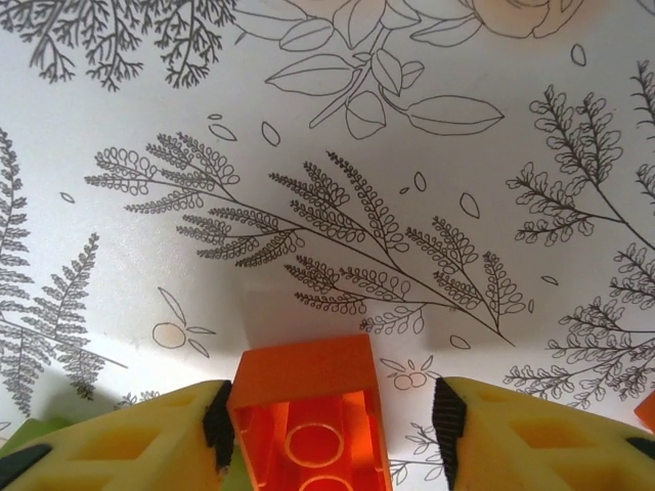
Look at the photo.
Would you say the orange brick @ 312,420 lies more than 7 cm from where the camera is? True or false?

True.

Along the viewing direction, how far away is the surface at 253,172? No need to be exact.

Approximately 9 cm.

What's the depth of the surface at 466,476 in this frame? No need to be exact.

Approximately 8 cm.

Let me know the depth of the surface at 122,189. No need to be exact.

Approximately 9 cm.

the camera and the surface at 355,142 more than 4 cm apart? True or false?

True.

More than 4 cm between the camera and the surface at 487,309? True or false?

True.

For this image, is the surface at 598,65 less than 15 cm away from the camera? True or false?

True.

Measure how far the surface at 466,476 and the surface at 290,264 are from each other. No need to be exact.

Approximately 6 cm.

